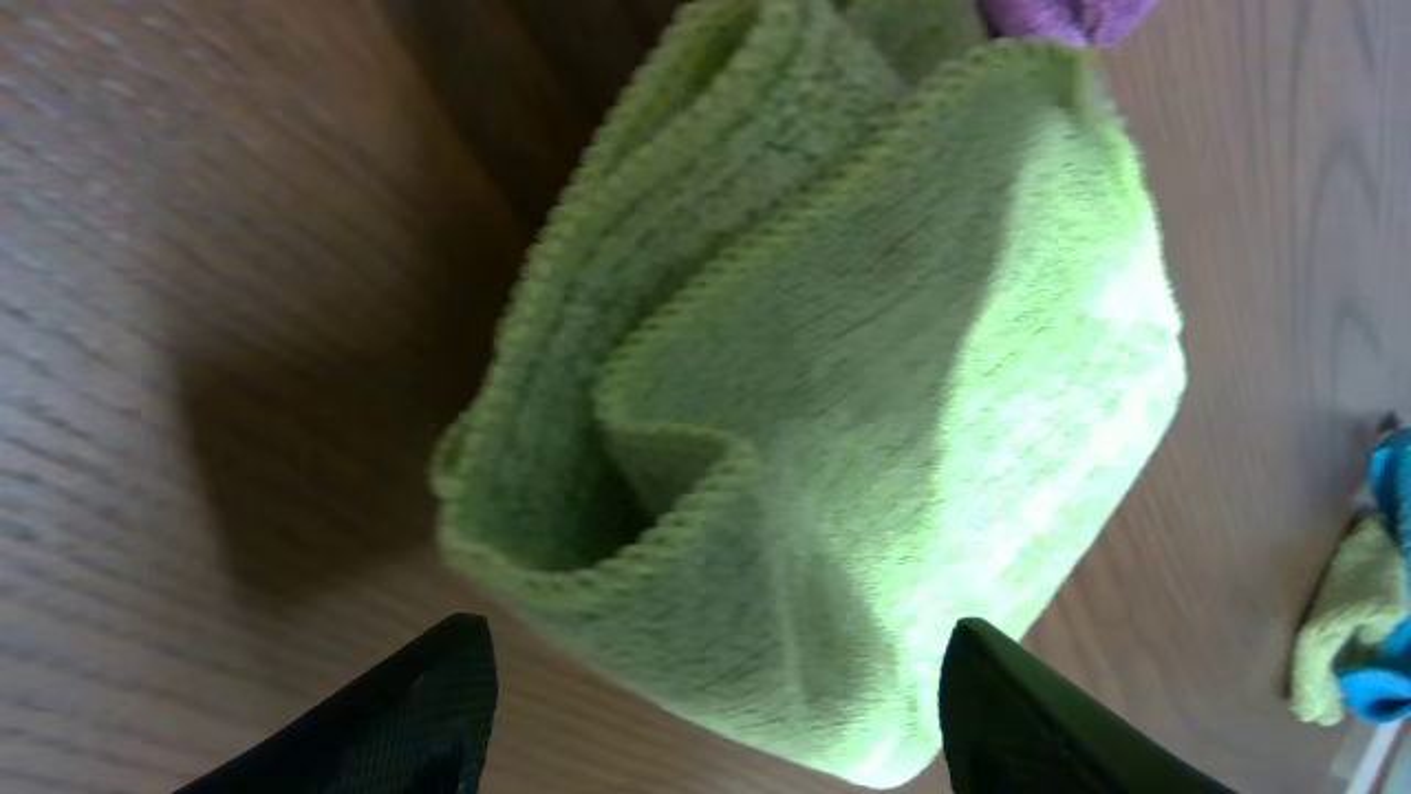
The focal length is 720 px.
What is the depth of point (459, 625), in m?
0.088
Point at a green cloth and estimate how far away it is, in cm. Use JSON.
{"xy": [801, 442], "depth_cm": 11.3}
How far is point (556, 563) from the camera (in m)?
0.089
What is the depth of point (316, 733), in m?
0.062
